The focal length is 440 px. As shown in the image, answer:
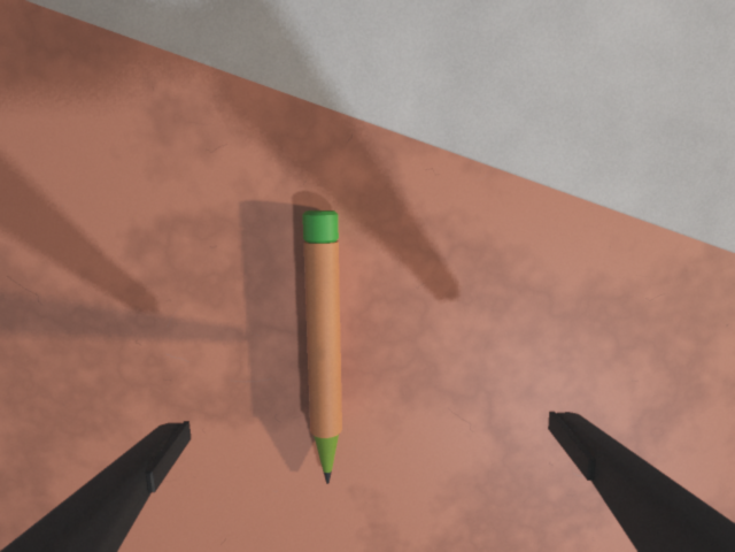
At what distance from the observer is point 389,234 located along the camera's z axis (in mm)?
145

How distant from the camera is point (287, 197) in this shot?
0.142 metres

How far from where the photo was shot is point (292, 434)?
0.522 ft

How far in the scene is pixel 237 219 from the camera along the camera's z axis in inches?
5.63

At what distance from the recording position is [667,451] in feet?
0.542

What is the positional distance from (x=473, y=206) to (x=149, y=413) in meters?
0.134

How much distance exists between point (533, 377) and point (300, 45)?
0.444 feet

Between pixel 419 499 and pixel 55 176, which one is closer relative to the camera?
pixel 55 176

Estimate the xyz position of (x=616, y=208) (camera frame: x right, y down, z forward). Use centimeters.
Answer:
(8.3, -2.2, 14.7)

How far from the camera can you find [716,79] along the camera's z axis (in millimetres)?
139

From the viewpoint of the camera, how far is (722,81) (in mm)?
139

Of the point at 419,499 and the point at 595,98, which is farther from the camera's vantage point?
the point at 419,499

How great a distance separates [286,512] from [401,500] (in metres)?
0.044

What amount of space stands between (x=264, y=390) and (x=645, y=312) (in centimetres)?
13.7

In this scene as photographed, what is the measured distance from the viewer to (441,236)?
0.146m

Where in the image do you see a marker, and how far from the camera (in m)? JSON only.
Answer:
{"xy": [323, 331], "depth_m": 0.140}

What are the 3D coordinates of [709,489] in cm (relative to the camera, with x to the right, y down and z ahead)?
(13.2, 8.2, 16.9)
